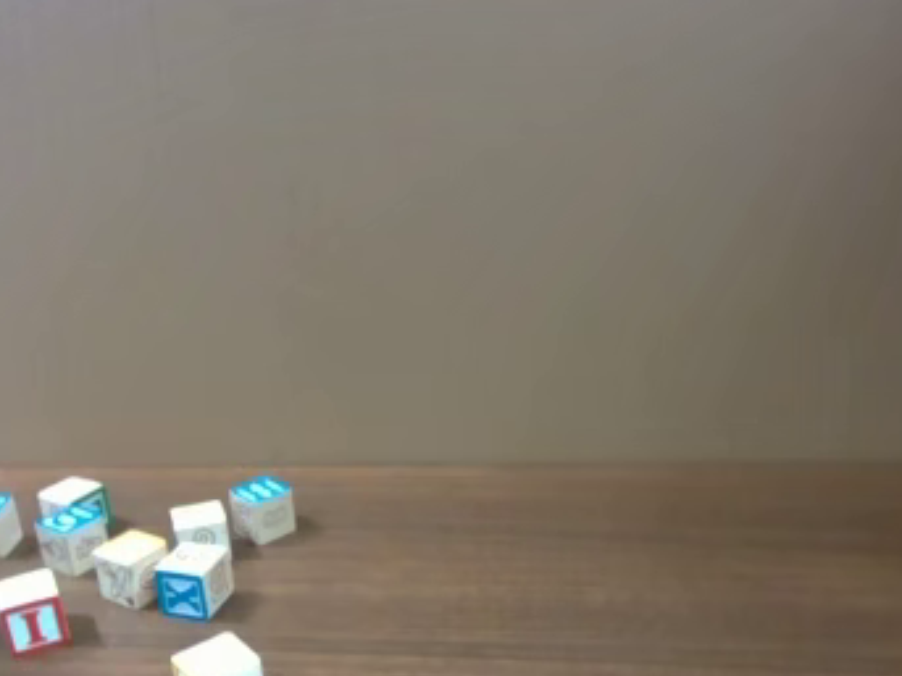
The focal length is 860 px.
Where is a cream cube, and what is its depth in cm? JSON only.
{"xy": [130, 553], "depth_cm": 47.2}
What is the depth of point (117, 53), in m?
0.542
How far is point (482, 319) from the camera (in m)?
0.601
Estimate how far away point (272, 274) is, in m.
0.596
